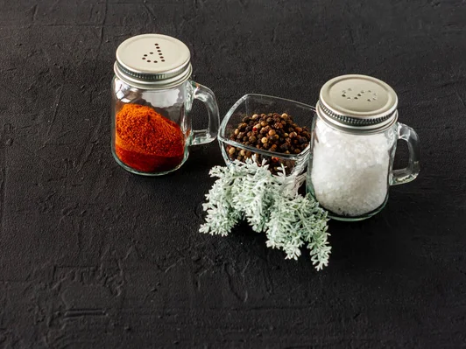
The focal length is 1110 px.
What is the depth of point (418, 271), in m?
0.67
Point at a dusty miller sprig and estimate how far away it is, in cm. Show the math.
Pixel: (266, 210)
Edges: (210, 175), (329, 247)
Apparent size = √((329 − 210)² + (247 − 175)²) = 139 px
Actual size ≈ 8.3 cm
Distance from the camera = focal length × actual size ÷ apparent size = 1110 × 8.3 ÷ 139 = 66.3 cm
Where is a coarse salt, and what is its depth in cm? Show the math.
Pixel: (349, 171)
Edges: (321, 120), (364, 213)
Apparent size = √((364 − 321)² + (213 − 120)²) = 102 px
Actual size ≈ 6.2 cm
Distance from the camera = focal length × actual size ÷ apparent size = 1110 × 6.2 ÷ 102 = 67.5 cm
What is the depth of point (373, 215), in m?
0.70
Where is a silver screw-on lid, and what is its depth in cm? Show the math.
Pixel: (357, 104)
Edges: (318, 101), (396, 108)
Apparent size = √((396 − 318)² + (108 − 101)²) = 78 px
Actual size ≈ 4.6 cm
Distance from the camera = focal length × actual size ÷ apparent size = 1110 × 4.6 ÷ 78 = 65.5 cm
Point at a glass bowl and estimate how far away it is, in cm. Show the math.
Pixel: (266, 108)
Edges: (223, 119), (308, 145)
Apparent size = √((308 − 223)² + (145 − 119)²) = 89 px
Actual size ≈ 6.0 cm
Distance from the camera = focal length × actual size ÷ apparent size = 1110 × 6.0 ÷ 89 = 74.8 cm
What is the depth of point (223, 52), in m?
0.86
